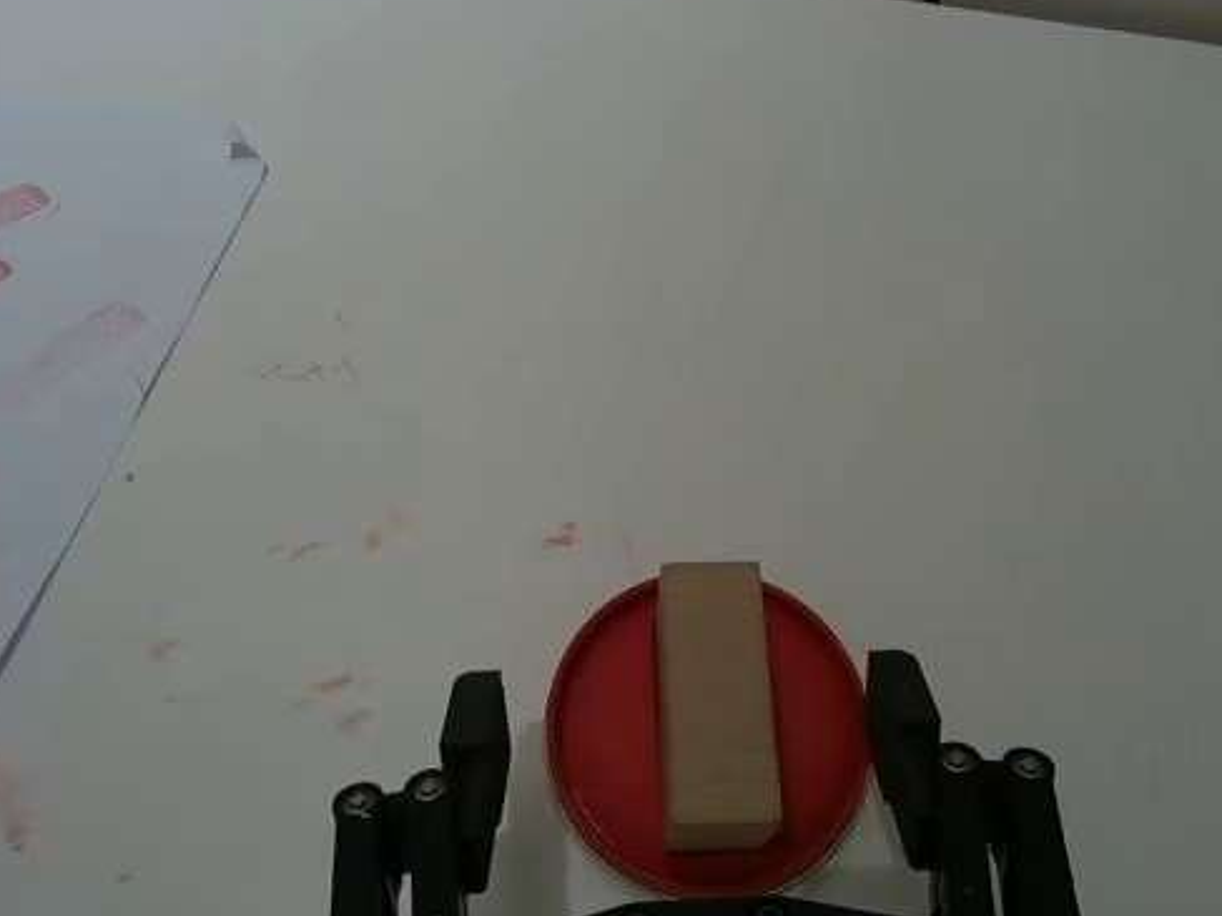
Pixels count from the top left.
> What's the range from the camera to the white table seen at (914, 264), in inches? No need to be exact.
11
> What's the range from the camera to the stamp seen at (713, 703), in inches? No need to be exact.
7
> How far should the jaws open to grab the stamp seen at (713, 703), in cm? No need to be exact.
2
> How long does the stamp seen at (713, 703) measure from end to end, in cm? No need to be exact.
5
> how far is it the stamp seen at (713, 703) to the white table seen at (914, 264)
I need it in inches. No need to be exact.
6
